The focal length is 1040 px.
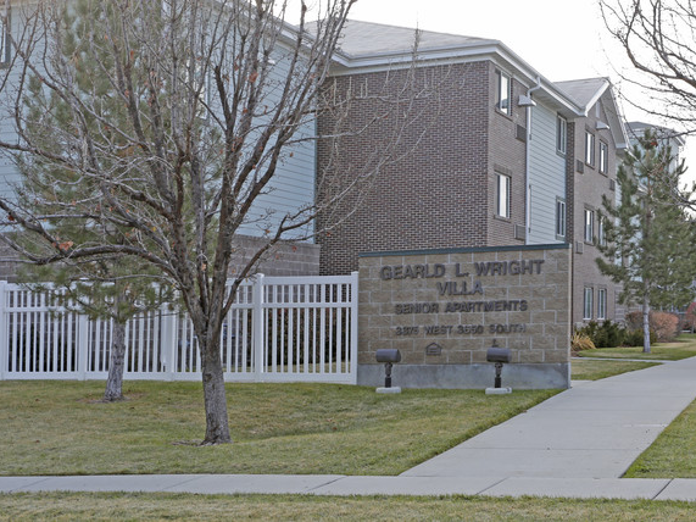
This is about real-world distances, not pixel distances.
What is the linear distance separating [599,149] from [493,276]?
82.3 feet

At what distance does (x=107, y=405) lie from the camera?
578 inches

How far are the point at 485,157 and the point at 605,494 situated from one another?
18591 mm

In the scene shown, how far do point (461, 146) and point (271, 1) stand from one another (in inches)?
611

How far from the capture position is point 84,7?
48.0 feet

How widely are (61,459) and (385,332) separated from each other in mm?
6642

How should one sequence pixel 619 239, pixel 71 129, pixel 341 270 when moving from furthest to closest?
pixel 619 239 → pixel 341 270 → pixel 71 129

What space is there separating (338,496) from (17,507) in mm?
2597

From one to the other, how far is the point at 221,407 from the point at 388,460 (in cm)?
248

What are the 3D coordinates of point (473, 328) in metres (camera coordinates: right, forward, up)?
(1.93, 15.97, -1.04)

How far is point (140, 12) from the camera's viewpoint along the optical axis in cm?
1146

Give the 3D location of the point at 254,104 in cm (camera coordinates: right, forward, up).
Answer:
(-100, 1111, 168)

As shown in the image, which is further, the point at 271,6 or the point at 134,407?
the point at 134,407

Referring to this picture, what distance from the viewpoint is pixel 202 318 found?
38.1ft

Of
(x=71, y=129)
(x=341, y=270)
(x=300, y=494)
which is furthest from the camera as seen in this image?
(x=341, y=270)

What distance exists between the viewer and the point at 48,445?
11787 mm

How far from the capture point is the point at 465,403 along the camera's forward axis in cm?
1404

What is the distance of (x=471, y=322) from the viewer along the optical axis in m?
16.0

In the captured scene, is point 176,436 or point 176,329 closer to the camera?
point 176,436

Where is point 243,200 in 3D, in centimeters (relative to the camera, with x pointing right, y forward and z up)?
(-132, 1310, 76)

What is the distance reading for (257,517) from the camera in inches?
297

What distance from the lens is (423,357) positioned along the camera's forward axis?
16222 millimetres

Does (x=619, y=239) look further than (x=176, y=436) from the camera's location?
Yes
